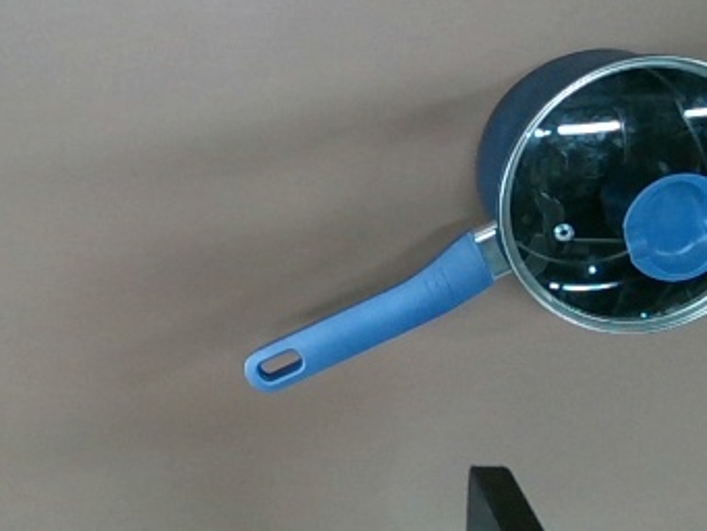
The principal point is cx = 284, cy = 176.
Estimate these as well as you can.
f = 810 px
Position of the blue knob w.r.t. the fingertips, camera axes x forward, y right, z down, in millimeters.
(265, 221, -34)
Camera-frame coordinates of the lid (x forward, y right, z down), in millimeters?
(451, 202, 4)
